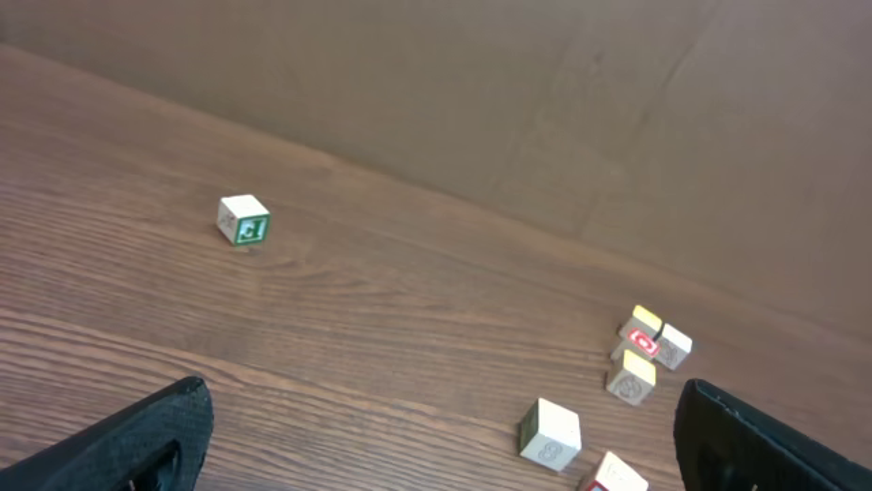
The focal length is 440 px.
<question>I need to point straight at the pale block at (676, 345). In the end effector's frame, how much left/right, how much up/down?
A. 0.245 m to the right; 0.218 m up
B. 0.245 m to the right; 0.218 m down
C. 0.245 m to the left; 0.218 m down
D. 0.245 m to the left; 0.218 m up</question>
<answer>B. 0.245 m to the right; 0.218 m down</answer>
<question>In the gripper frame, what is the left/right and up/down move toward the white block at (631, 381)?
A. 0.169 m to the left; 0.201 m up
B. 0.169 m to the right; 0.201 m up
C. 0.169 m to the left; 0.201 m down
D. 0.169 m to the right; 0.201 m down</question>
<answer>D. 0.169 m to the right; 0.201 m down</answer>
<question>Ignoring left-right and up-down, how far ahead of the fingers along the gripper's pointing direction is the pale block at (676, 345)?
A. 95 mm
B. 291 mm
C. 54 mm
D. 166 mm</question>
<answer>B. 291 mm</answer>
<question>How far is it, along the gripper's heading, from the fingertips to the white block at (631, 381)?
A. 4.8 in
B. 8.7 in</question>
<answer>B. 8.7 in</answer>
